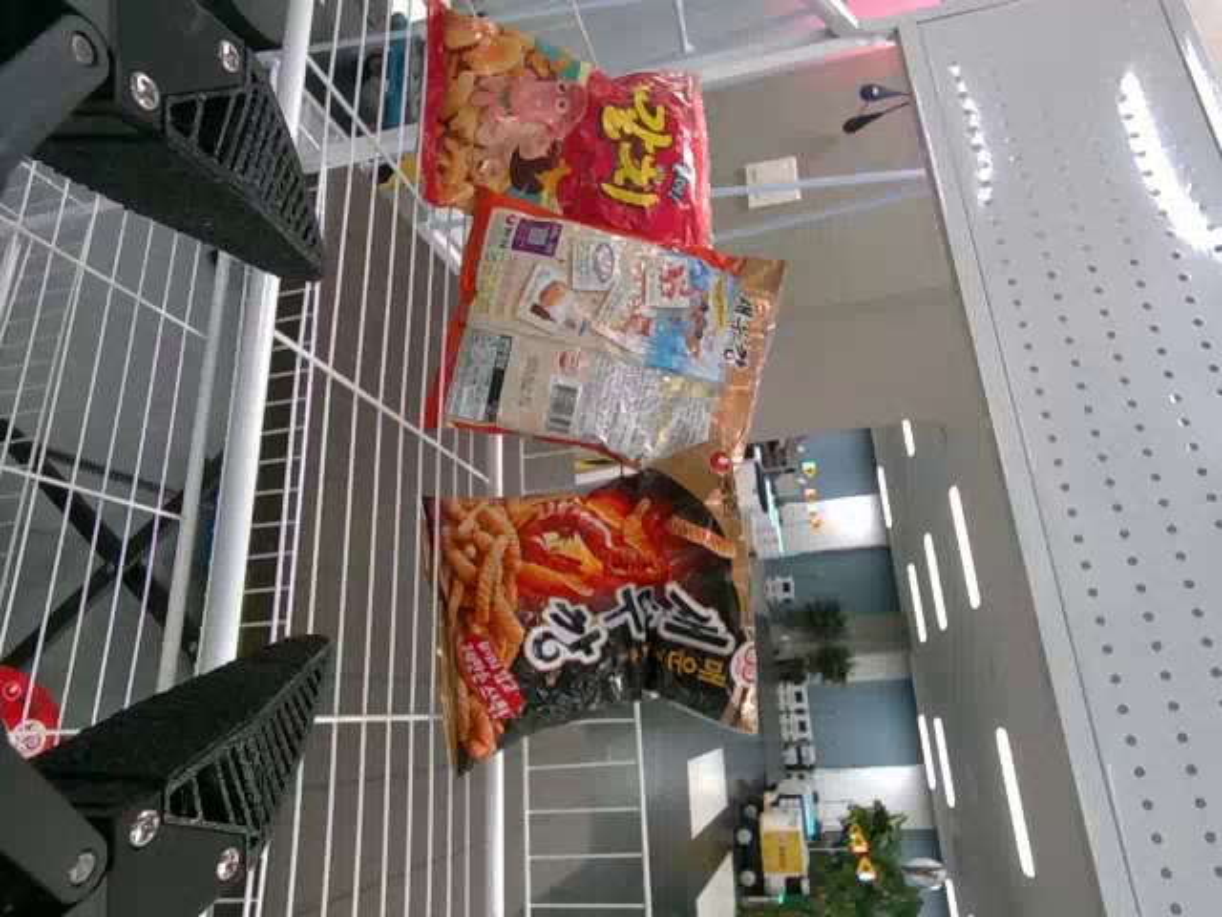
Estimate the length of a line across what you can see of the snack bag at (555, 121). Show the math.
True size ≈ 20.5 cm
Edges: (426, 101), (705, 146)
Size in the image = sqrt((705 - 426)^2 + (146 - 101)^2) = 283 px
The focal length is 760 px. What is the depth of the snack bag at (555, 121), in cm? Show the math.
Distance = focal length * true size / size in the image = 760 * 20.5 / 283 = 55.1 cm
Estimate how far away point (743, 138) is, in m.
1.822
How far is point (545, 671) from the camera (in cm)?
41.3
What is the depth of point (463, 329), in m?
0.495
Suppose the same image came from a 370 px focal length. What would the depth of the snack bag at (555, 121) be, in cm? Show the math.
Distance = focal length * true size / size in the image = 370 * 20.5 / 283 = 26.8 cm
